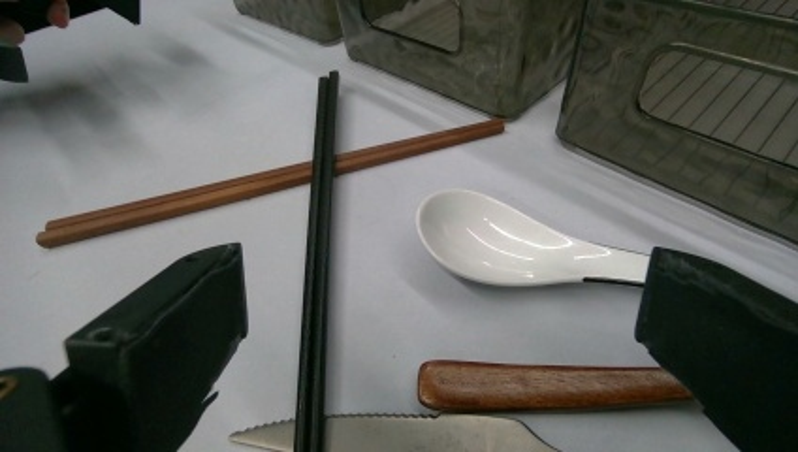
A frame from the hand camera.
the white spoon longest dimension - 70 mm.
depth to the white spoon - 168 mm.
